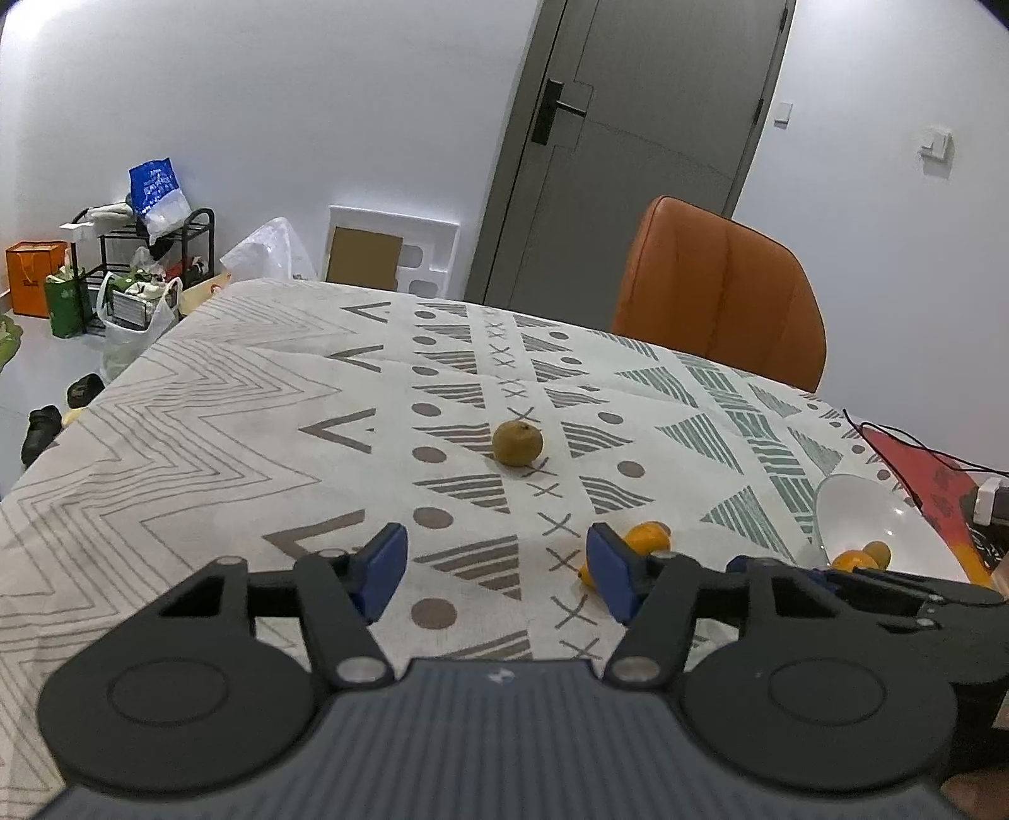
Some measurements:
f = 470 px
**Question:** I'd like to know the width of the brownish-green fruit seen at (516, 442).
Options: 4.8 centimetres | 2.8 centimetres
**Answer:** 2.8 centimetres

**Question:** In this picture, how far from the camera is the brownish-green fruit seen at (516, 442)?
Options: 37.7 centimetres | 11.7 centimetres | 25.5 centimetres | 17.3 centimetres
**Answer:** 25.5 centimetres

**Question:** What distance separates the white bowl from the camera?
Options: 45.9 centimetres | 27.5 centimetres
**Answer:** 27.5 centimetres

